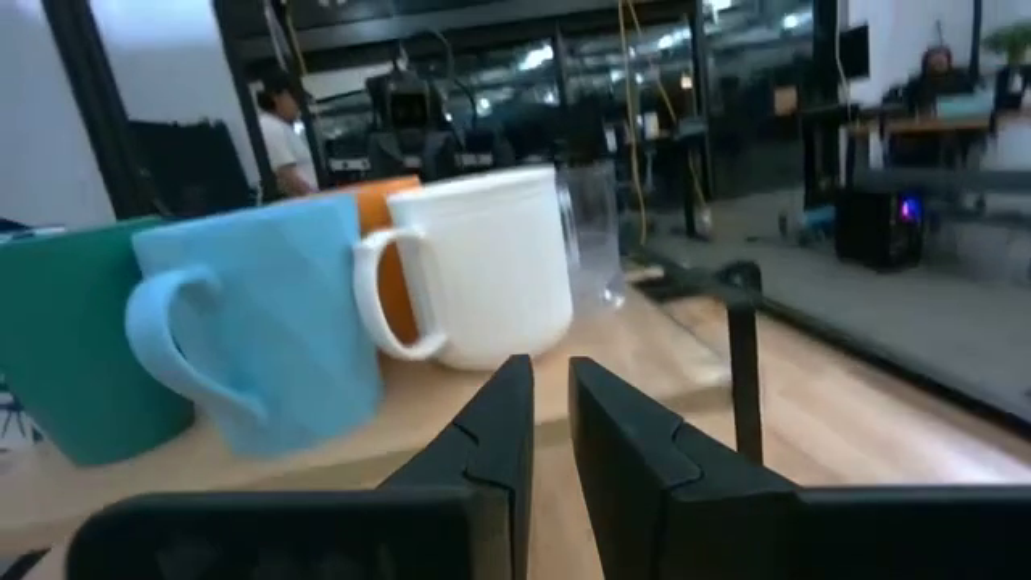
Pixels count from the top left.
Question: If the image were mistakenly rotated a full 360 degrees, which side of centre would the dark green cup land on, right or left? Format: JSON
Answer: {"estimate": "left"}

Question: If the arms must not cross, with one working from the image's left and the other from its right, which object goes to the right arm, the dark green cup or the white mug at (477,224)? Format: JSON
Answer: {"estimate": "the white mug"}

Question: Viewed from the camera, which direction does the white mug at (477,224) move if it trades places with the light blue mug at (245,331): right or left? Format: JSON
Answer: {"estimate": "left"}

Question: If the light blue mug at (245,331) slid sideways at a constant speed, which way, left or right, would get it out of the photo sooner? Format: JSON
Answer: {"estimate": "left"}

